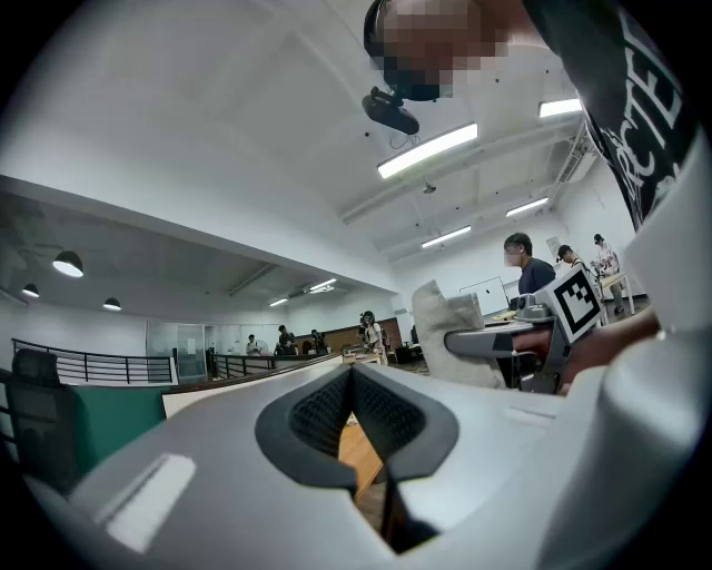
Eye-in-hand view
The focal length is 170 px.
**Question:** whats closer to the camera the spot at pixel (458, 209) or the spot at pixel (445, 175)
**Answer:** the spot at pixel (445, 175)

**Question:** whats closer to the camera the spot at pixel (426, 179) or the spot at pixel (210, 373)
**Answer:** the spot at pixel (426, 179)

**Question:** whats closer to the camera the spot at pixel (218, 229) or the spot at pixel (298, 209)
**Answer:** the spot at pixel (218, 229)

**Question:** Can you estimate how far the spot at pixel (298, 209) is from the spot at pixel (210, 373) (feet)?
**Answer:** 17.5 feet

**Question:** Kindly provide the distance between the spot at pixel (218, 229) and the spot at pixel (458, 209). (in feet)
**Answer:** 15.3 feet

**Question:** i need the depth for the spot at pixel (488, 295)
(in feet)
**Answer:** 13.1 feet

